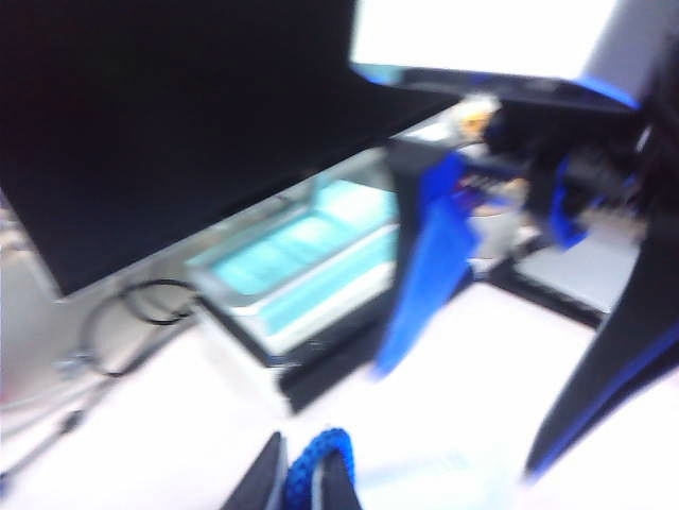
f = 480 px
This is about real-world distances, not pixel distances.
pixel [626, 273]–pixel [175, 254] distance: 527mm
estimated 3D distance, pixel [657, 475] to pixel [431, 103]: 462mm
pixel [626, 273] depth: 537mm
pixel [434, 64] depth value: 110mm
